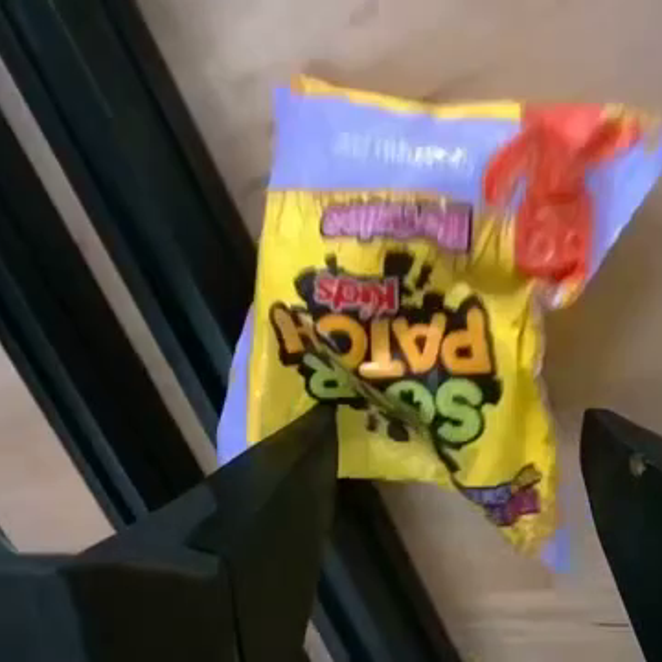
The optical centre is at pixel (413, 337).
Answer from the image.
> Tell me the x, y and z of the yellow candy packet as seen from the camera, in centimeters, with x right, y down, z forward.
[0.2, -0.1, 8.9]
